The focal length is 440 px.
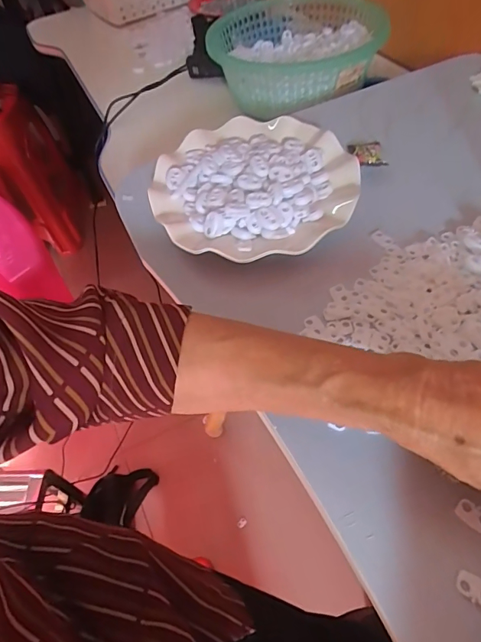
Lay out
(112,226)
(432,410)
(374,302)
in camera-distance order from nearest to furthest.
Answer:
(432,410) → (374,302) → (112,226)

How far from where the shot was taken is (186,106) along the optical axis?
0.699 m

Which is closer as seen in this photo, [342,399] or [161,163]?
[342,399]

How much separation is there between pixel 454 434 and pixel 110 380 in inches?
7.35

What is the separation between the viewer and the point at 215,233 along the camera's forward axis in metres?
0.357

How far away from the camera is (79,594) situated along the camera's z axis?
0.322 meters

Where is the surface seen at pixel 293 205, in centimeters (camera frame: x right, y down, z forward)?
(4.4, -9.6, 36.5)

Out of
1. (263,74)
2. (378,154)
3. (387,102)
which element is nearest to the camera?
(378,154)

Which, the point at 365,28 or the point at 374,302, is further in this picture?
the point at 365,28

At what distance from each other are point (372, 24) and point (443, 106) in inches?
6.87

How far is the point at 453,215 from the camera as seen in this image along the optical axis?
1.229 feet

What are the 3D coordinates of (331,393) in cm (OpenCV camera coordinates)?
(4.6, 3.7, 22.2)

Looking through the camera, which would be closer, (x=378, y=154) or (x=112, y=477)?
(x=378, y=154)

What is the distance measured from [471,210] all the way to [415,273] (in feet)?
0.314

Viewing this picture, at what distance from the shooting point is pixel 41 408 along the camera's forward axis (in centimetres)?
23.2

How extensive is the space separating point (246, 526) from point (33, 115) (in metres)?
1.830

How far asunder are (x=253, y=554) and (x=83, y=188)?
139.5cm

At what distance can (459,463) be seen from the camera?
0.666ft

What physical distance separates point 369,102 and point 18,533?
0.526 meters

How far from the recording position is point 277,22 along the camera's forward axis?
641 mm

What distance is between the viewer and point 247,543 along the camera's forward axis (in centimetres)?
90.5

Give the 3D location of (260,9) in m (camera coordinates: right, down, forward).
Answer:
(0.028, -0.438, 0.614)

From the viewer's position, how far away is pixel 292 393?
23.2 cm
